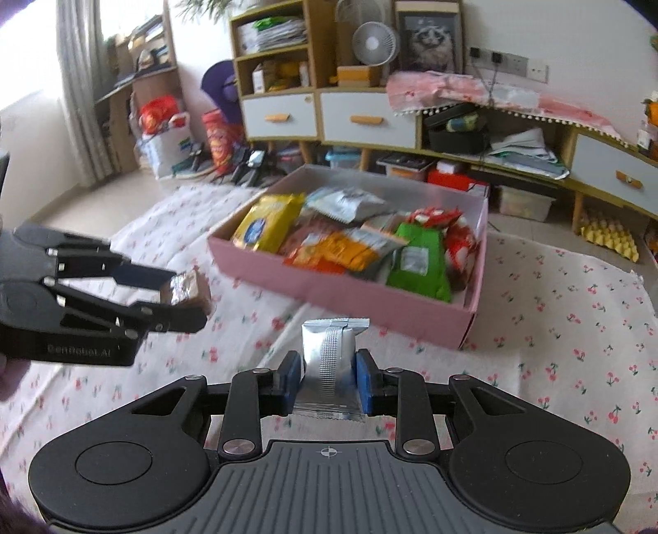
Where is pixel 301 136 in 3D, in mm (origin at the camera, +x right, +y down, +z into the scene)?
(-118, -599, 1152)

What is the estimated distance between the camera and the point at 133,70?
5.390 feet

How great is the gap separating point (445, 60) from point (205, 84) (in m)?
1.061

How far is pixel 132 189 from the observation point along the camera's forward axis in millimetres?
1655

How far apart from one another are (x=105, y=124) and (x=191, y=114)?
0.929 m

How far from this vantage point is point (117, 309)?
0.130 metres

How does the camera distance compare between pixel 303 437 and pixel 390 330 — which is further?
pixel 390 330

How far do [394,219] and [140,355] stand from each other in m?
0.292

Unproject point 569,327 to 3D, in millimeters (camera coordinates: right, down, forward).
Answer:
(228, 42, 225)

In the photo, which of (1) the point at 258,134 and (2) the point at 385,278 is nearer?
(2) the point at 385,278

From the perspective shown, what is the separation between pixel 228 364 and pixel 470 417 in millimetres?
204

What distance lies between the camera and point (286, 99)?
1.058 metres

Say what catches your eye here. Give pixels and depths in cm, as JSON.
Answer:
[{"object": "pink box", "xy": [391, 304], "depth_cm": 22.7}, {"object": "brown packet", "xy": [187, 287], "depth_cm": 18.7}, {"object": "green bag", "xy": [418, 263], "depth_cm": 23.7}, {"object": "silver foil packet", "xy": [329, 362], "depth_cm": 13.1}]

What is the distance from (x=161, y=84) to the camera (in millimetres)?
1456

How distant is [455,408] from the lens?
0.259ft

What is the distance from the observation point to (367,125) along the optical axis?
1002 millimetres

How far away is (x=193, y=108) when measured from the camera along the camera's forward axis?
159.8 cm
